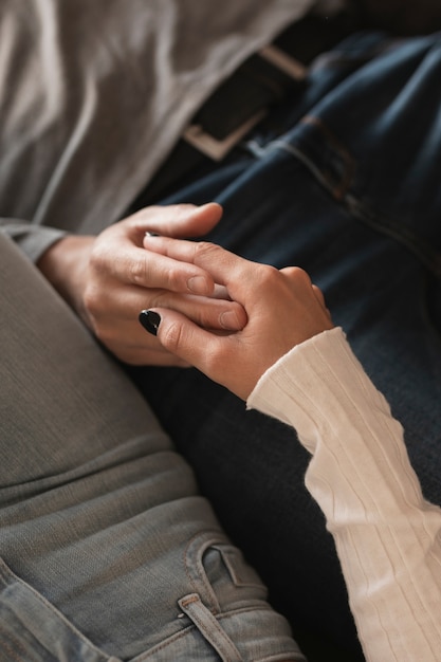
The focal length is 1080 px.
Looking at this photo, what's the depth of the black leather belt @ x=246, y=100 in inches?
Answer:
38.0 in.
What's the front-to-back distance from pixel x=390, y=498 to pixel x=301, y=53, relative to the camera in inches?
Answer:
13.0 in.
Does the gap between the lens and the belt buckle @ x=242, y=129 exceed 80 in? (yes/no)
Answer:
No.
